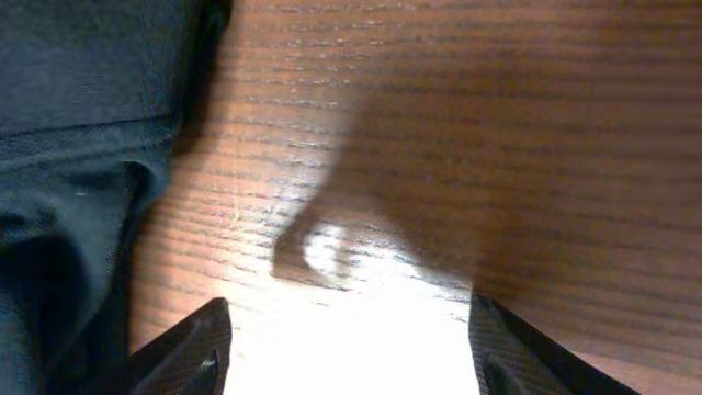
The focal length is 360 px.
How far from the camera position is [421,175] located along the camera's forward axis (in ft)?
0.30

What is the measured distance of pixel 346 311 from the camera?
0.11 meters

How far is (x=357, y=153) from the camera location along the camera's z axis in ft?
0.31

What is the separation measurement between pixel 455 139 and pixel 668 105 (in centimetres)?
4.3

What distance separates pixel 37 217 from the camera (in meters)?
0.09

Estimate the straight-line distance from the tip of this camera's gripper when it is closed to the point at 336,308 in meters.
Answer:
0.01

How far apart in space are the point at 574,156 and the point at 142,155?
10.7 centimetres

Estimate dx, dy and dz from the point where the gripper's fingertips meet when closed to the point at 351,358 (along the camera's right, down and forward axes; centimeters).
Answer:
(0.1, 1.5, 1.5)

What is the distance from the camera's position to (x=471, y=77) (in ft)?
0.27

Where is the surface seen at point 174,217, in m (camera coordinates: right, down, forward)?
(-0.057, 0.007, 0.117)

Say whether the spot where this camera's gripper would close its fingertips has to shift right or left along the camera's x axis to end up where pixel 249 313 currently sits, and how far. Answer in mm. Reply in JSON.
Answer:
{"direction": "left", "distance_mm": 32}

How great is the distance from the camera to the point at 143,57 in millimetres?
83

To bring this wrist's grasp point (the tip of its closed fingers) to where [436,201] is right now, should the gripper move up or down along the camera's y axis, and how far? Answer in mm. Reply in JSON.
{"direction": "up", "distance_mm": 33}

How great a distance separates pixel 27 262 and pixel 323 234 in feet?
0.27

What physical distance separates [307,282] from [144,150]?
58 millimetres

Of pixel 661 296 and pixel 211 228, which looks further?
pixel 211 228

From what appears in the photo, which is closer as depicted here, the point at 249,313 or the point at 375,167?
the point at 375,167

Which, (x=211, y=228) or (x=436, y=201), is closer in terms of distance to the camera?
(x=436, y=201)

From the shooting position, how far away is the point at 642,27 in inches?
2.81

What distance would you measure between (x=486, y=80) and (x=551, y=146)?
0.070ft

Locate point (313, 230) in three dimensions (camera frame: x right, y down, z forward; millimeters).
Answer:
(-10, 10, 103)

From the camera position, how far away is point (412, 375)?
0.10 meters

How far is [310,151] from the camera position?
9.8 centimetres

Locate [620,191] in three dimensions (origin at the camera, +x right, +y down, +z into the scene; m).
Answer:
(0.061, -0.001, 0.079)

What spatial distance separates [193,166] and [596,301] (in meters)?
0.12
